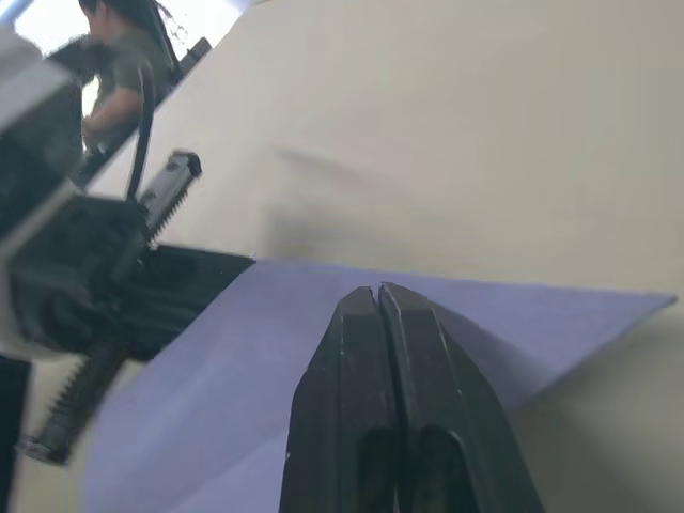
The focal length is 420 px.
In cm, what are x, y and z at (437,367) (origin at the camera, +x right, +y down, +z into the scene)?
(1.5, 1.8, 6.5)

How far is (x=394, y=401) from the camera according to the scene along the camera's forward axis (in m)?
0.06

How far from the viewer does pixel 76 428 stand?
0.411ft

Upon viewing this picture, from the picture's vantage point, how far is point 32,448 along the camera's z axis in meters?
0.12

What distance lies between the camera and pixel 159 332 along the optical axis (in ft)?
0.44

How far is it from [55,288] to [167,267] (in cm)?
3.3

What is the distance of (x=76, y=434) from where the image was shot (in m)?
0.12

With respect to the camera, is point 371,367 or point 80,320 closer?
point 371,367

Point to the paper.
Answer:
(247, 364)

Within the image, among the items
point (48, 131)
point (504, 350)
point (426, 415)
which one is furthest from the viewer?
point (48, 131)

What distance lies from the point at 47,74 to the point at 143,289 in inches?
2.67

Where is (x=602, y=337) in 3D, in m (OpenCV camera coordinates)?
(0.047, 0.015, 0.076)

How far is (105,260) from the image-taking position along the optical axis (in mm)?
127

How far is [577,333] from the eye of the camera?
0.08 metres

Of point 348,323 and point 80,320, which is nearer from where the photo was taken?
point 348,323

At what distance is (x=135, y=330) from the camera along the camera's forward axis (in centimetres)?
13.4
